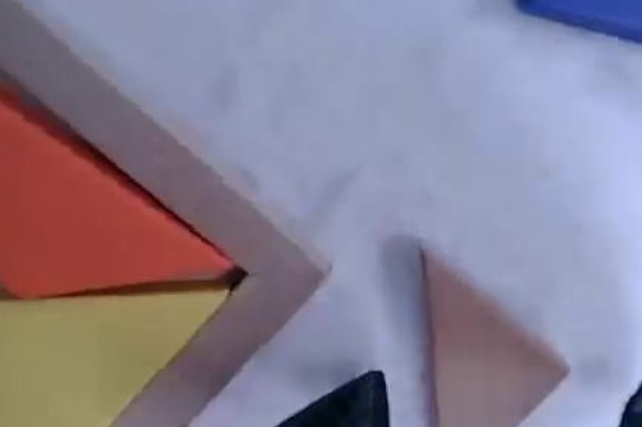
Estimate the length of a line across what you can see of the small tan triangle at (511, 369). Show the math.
Physical size: about 2.5 cm
Endpoints: (430, 375), (566, 366)
Apparent size = sqrt((566 - 430)^2 + (375 - 366)^2) = 136 px
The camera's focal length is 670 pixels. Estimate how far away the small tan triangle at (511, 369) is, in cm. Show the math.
Depth = focal length * physical size / apparent size = 670 * 2.5 / 136 = 12.3 cm
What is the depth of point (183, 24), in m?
0.104
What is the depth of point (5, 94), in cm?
9.9
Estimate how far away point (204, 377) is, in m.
0.112
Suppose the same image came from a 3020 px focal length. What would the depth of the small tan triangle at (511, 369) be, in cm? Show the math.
Depth = focal length * physical size / apparent size = 3020 * 2.5 / 136 = 55.5 cm
